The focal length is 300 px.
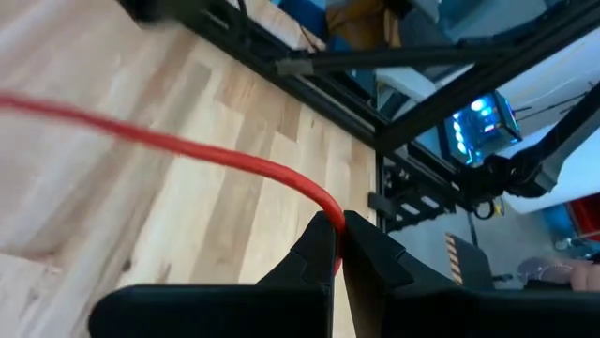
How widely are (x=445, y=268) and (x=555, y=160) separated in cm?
155.2

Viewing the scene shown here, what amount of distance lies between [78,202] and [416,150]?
516 millimetres

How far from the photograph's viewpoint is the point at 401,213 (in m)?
0.63

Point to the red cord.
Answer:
(188, 151)

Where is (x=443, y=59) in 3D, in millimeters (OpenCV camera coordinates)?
(173, -138, 370)

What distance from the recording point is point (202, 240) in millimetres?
278

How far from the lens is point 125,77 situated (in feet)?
0.98

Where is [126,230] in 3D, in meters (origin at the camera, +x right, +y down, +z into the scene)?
(-0.143, 0.047, 0.244)

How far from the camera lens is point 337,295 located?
344 millimetres

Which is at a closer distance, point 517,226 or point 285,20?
point 285,20

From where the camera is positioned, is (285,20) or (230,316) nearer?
(230,316)

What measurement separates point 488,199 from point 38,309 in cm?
66.0

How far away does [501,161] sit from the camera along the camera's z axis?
557mm

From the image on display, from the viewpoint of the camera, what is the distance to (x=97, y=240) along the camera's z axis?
9.04 inches

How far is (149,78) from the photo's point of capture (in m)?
0.32

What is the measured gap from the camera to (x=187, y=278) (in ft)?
0.84

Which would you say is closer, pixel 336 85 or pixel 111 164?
pixel 111 164

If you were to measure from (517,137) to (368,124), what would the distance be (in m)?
2.32
